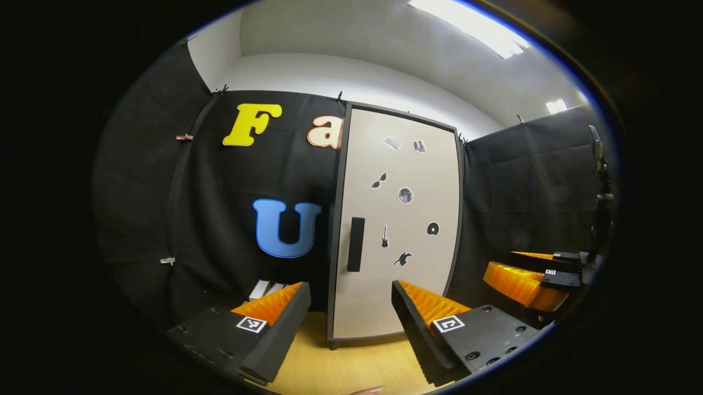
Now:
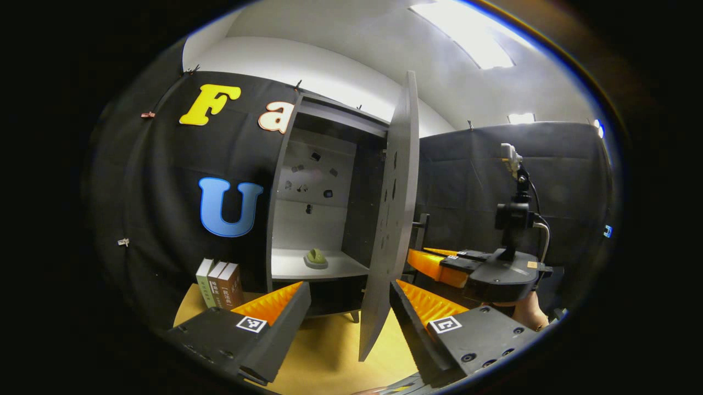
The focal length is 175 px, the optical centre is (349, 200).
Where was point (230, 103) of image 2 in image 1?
[273, 121]
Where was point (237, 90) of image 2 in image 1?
[277, 107]
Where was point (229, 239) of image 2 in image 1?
[289, 260]
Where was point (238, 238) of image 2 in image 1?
[298, 259]
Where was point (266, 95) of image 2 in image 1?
[309, 110]
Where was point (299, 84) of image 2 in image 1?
[340, 96]
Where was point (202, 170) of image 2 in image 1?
[256, 192]
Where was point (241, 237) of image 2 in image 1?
[300, 257]
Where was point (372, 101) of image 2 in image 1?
[417, 106]
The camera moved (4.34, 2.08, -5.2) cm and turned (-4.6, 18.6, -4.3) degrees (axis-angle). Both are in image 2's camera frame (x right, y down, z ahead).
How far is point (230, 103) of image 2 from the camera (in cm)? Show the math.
In image 1: (273, 121)
Lens distortion: too large to triangulate
Depth by eye ≈ 64.4 cm
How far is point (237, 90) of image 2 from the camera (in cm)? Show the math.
In image 1: (277, 107)
Lens distortion: too large to triangulate
Depth by eye ≈ 65.1 cm
